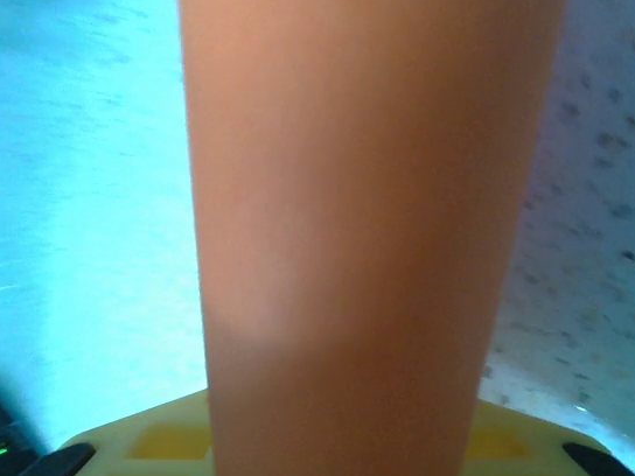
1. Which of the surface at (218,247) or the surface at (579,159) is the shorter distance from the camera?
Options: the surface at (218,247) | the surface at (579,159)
the surface at (218,247)
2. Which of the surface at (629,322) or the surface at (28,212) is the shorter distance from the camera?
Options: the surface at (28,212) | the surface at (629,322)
the surface at (629,322)
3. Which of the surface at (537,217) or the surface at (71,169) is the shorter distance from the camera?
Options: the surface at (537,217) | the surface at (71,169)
the surface at (537,217)
